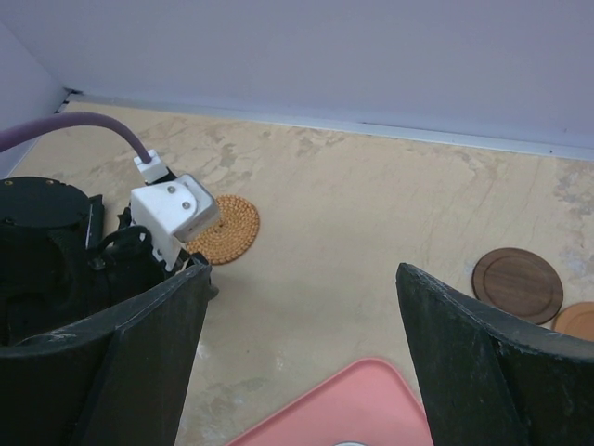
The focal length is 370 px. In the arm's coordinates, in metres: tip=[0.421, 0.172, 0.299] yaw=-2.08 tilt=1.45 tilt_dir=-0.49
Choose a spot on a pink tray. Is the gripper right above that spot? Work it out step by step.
Pink tray: pixel (366, 404)
Where the gripper would land: (354, 388)
Gap right in the picture ≈ 0.010 m
Gap up in the picture ≈ -0.016 m
Picture right, in the arm's axes = (cos(yaw), sin(yaw)) = (cos(-2.08), sin(-2.08)) = (-0.487, -0.873)
Picture up, in the arm's axes = (-sin(yaw), cos(yaw)) = (0.873, -0.487)
Move = gap right × picture right + gap up × picture up = 0.010 × (-0.487, -0.873) + (-0.016) × (0.873, -0.487) = (-0.019, -0.001) m
Target = tip + move = (0.421, 0.172) + (-0.019, -0.001) = (0.402, 0.171) m
Length of the move = √((-0.019)² + (-0.001)²) = 0.019 m
Lined up (within 0.02 m)? 0.019 < 0.02, so yes
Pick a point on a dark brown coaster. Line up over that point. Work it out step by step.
Dark brown coaster: pixel (514, 279)
Where the gripper would land: (354, 388)
Gap right in the picture ≈ 0.184 m
Gap up in the picture ≈ 0.104 m
Picture right, in the arm's axes = (cos(yaw), sin(yaw)) = (cos(-2.08), sin(-2.08)) = (-0.487, -0.873)
Picture up, in the arm's axes = (-sin(yaw), cos(yaw)) = (0.873, -0.487)
Move = gap right × picture right + gap up × picture up = 0.184 × (-0.487, -0.873) + 0.104 × (0.873, -0.487) = (0.001, -0.211) m
Target = tip + move = (0.421, 0.172) + (0.001, -0.211) = (0.422, -0.039) m
Length of the move = √(0.001² + (-0.211)²) = 0.211 m
Lined up already (within 0.02 m)? 0.211 ≥ 0.02, so no
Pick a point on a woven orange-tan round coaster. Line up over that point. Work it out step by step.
Woven orange-tan round coaster: pixel (227, 239)
Where the gripper would land: (354, 388)
Gap right in the picture ≈ -0.155 m
Gap up in the picture ≈ 0.189 m
Picture right, in the arm's axes = (cos(yaw), sin(yaw)) = (cos(-2.08), sin(-2.08)) = (-0.487, -0.873)
Picture up, in the arm's axes = (-sin(yaw), cos(yaw)) = (0.873, -0.487)
Move = gap right × picture right + gap up × picture up = -0.155 × (-0.487, -0.873) + 0.189 × (0.873, -0.487) = (0.240, 0.043) m
Target = tip + move = (0.421, 0.172) + (0.240, 0.043) = (0.661, 0.215) m
Length of the move = √(0.240² + 0.043²) = 0.244 m
Lined up already (within 0.02 m)? 0.244 ≥ 0.02, so no
